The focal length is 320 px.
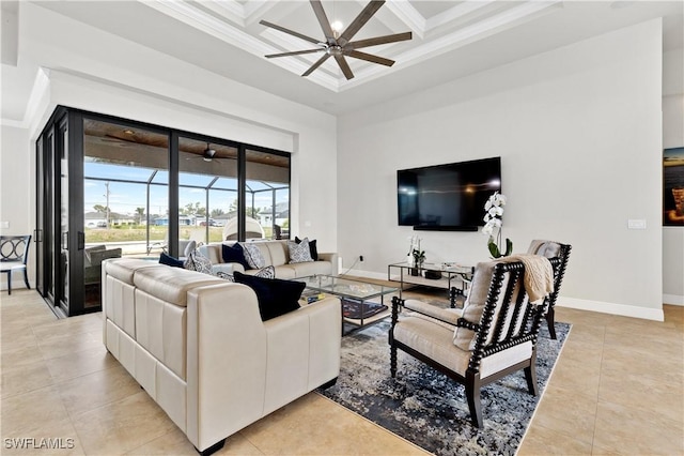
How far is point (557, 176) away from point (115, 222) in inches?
242

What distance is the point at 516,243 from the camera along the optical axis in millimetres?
4711

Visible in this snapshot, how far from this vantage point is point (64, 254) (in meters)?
4.22

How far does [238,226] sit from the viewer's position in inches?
231

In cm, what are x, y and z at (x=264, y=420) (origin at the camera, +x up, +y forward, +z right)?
(-113, 190, -46)

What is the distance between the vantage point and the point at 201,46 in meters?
4.25

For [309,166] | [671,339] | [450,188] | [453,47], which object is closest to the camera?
[671,339]

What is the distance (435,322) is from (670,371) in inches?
77.6

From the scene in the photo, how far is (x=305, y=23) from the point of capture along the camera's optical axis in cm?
423

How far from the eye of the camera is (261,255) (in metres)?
4.99

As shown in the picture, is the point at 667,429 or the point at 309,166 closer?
the point at 667,429

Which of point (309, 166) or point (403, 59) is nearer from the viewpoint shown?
point (403, 59)

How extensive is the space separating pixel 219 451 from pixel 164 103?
15.4 feet

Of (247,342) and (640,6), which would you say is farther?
(640,6)

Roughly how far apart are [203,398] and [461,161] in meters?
4.97

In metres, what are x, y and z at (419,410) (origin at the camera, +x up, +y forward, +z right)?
(-1.13, 2.00, 0.48)

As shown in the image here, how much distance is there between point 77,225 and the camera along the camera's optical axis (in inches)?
159

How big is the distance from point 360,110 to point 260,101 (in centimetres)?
209

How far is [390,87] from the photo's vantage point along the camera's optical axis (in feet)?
18.3

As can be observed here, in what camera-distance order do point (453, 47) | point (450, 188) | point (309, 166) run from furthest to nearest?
point (309, 166) → point (450, 188) → point (453, 47)

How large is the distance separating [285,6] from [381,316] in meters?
3.71

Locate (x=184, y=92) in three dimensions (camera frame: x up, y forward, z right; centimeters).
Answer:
(199, 475, -232)

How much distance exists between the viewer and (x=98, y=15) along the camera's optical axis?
361 cm
